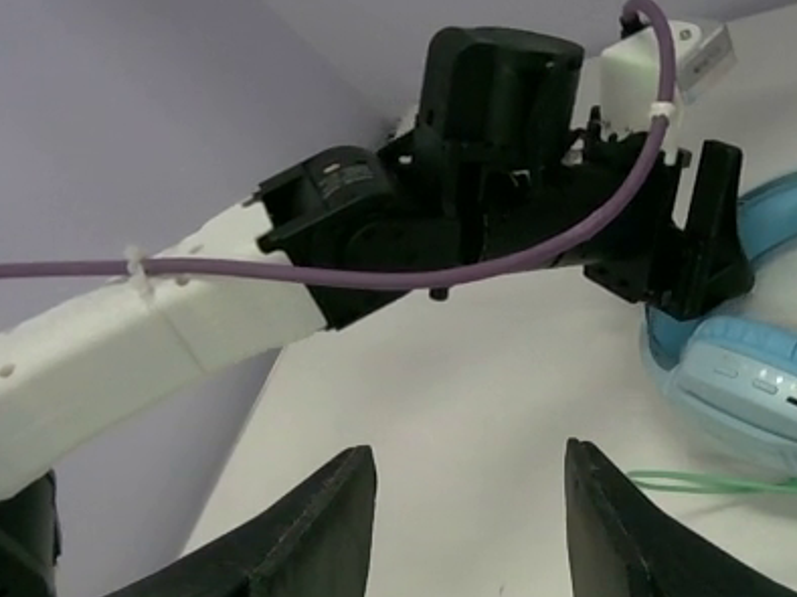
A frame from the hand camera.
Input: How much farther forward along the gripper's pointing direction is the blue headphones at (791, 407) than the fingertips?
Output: Approximately 5.4 in.
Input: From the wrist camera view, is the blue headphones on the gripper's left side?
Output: No.
